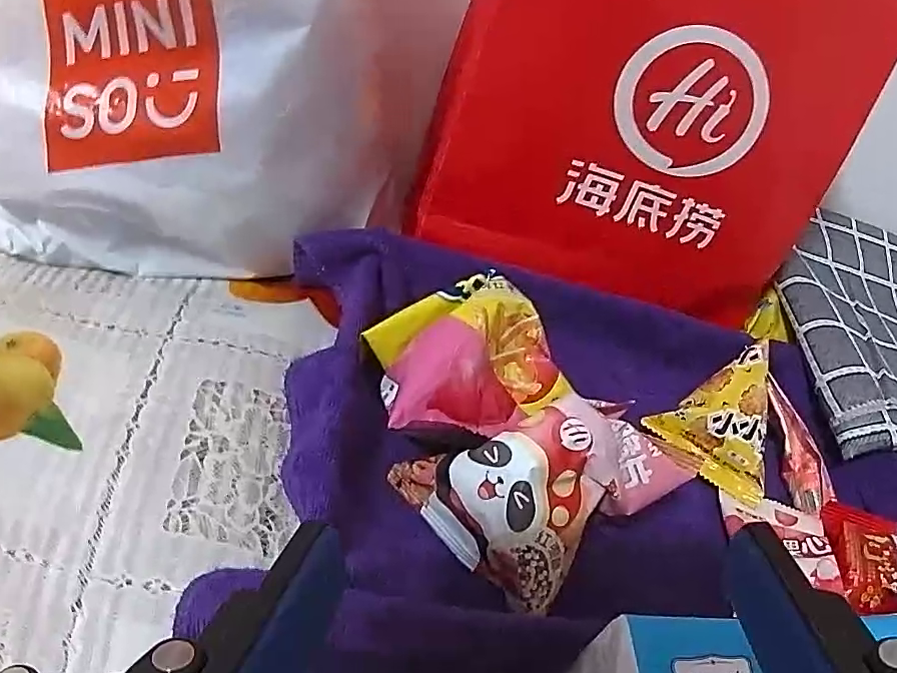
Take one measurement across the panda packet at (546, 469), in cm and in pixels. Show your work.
Physical size ~ 7.1 cm
Edges: (453, 553), (606, 416)
Apparent size = sqrt((606 - 453)**2 + (553 - 416)**2) = 205 px
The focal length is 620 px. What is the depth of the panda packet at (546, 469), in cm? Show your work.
Depth = focal length * physical size / apparent size = 620 * 7.1 / 205 = 21.5 cm
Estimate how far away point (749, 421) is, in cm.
29.1
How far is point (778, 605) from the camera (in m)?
0.089
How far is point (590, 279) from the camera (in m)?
0.349
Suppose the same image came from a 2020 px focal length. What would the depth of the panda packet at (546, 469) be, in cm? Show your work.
Depth = focal length * physical size / apparent size = 2020 * 7.1 / 205 = 70.0 cm
